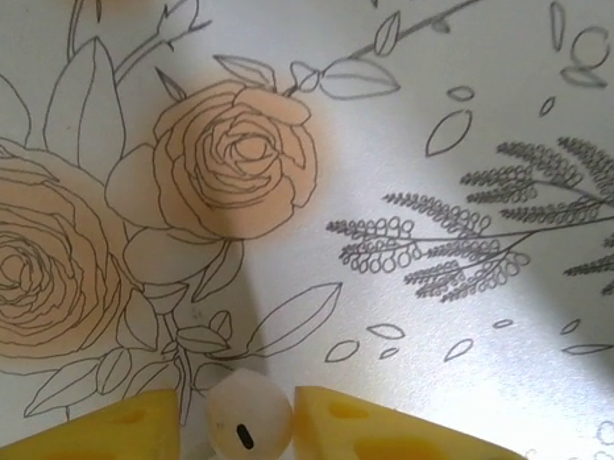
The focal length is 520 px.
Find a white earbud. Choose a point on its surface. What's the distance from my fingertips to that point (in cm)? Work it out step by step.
Where the fingertips would meet: pixel (236, 413), depth ≈ 9.3 cm
White earbud: pixel (248, 409), depth ≈ 8.7 cm
Ahead = object depth − fingertip depth = 8.7 − 9.3 = -0.6 cm
Right of the fingertips ≈ 0.2 cm
Down from the fingertips ≈ -0.3 cm
Total distance = √(ahead² + right² + down²) = √((-0.6)² + 0.2² + (-0.3)²) = 0.7 cm
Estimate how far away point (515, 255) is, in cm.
8.7
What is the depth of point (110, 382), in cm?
9.6
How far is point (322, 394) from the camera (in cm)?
8.6
